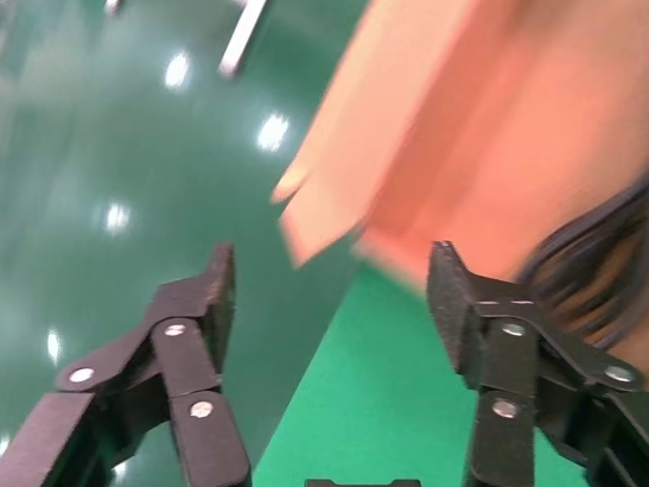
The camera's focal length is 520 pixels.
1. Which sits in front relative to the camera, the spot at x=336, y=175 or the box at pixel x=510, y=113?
the box at pixel x=510, y=113
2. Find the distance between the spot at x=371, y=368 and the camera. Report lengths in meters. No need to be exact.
0.38 meters
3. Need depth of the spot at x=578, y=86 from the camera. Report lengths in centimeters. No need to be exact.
30 centimeters
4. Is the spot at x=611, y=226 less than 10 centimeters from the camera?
no
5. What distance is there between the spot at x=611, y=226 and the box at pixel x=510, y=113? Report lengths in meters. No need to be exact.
0.09 meters
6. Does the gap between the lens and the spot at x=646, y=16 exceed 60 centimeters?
no
